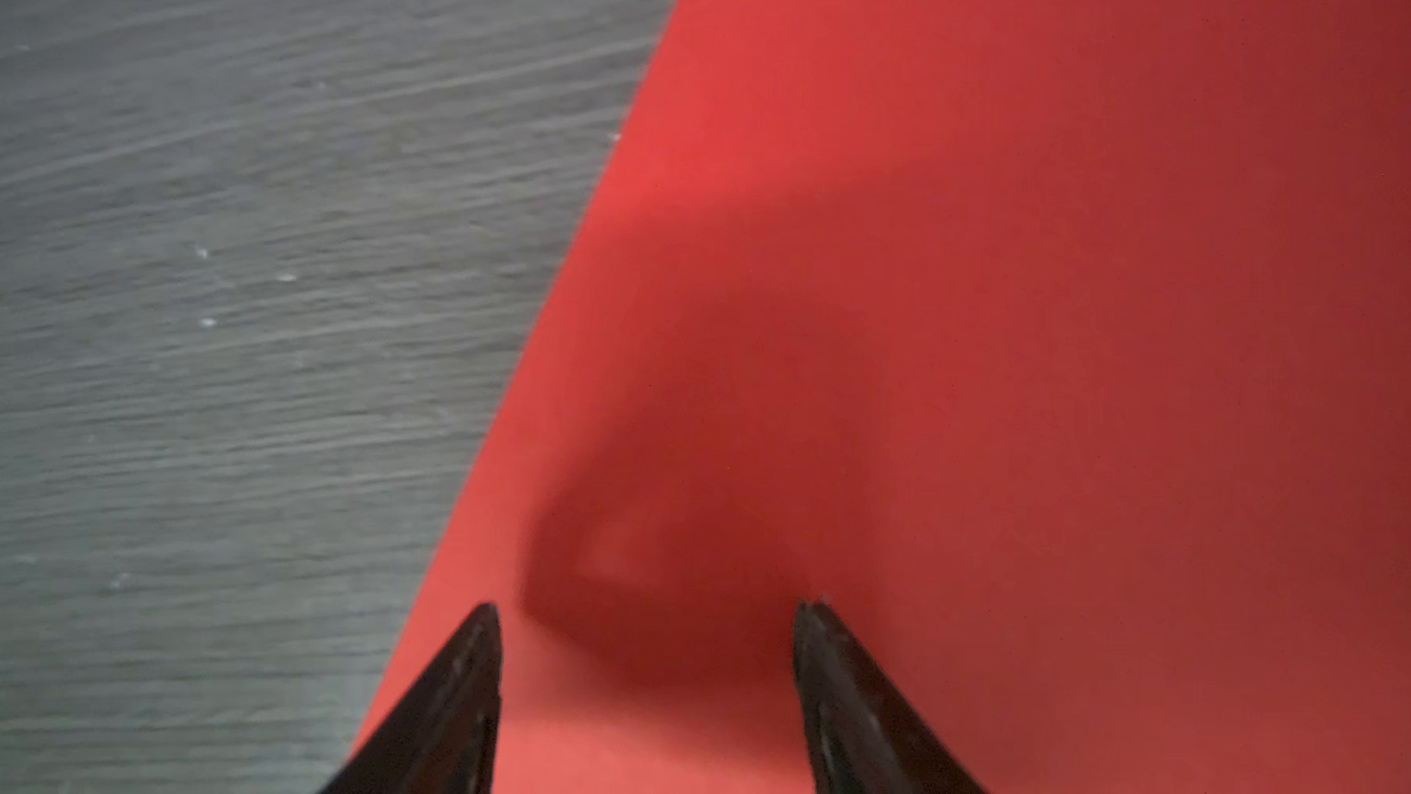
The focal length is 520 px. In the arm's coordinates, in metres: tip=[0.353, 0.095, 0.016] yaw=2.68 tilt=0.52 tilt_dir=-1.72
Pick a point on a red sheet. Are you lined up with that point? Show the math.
Red sheet: at (983, 346)
Going straight down, the gripper lands at: (670, 616)
Error right in the image ≈ 0.056 m
Error up in the image ≈ 0.048 m
Image right, in the arm's axes = (cos(yaw), sin(yaw)) = (cos(2.68), sin(2.68)) = (-0.895, 0.445)
Image up, in the arm's axes = (-sin(yaw), cos(yaw)) = (-0.445, -0.895)
Move = error right × image right + error up × image up = 0.056 × (-0.895, 0.445) + 0.048 × (-0.445, -0.895) = (-0.071, -0.018) m
New position = tip + move = (0.353, 0.095) + (-0.071, -0.018) = (0.282, 0.077) m
Distance to move = √((-0.071)² + (-0.018)²) = 0.073 m
Lined up (within 0.02 m)? 0.073 ≥ 0.02, so no
